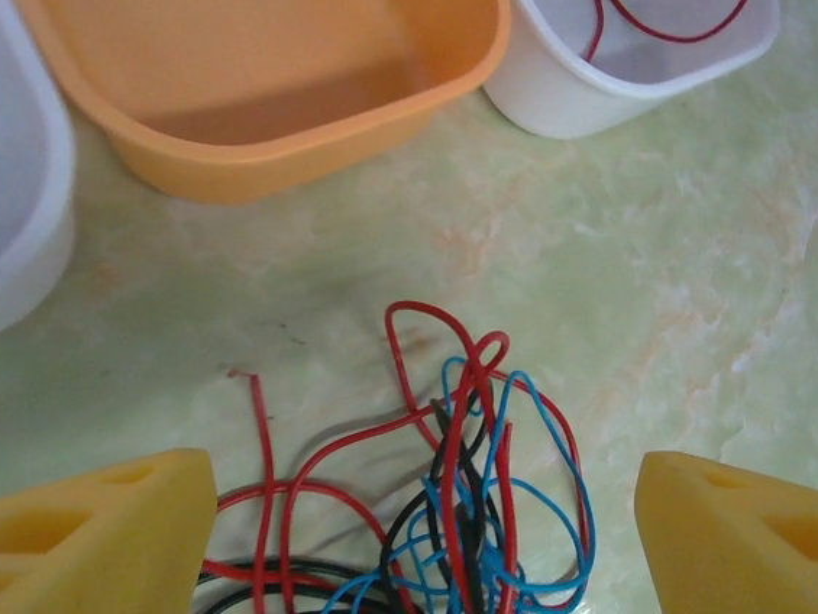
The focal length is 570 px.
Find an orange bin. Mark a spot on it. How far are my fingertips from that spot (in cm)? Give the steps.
Where the fingertips would meet: pixel (425, 444), depth ≈ 9.5 cm
Orange bin: pixel (246, 55), depth ≈ 24.7 cm
Ahead = object depth − fingertip depth = 24.7 − 9.5 = 15.2 cm
Right of the fingertips ≈ -7.6 cm
Down from the fingertips ≈ -12.1 cm
Distance = √(ahead² + right² + down²) = √(15.2² + (-7.6)² + (-12.1)²) = 20.9 cm
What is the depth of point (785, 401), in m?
0.295
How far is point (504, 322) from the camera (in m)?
0.255
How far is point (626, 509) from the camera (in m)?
0.247
